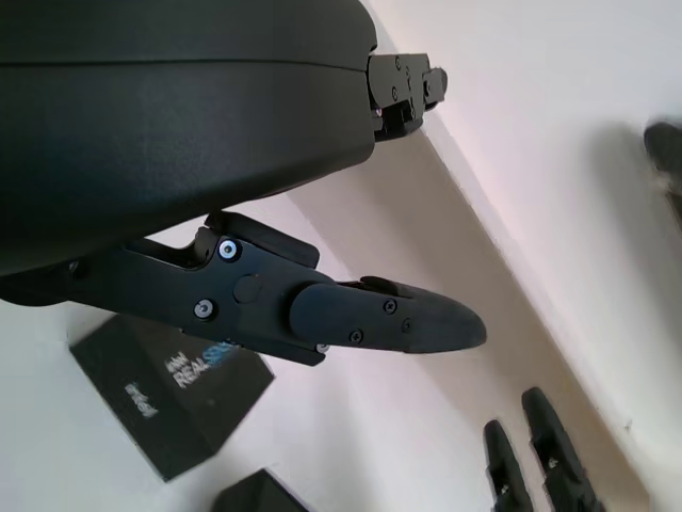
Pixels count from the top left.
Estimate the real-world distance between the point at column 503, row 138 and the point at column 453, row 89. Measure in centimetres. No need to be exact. Somewhere around 7 cm.
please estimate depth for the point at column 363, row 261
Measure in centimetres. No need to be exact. The camera is 54 cm from the point at column 363, row 261.
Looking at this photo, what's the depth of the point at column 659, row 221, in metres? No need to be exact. Close to 0.45 m.
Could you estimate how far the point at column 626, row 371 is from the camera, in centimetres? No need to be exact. Somewhere near 49 cm.
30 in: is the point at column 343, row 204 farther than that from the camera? no
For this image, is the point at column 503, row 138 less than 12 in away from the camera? no
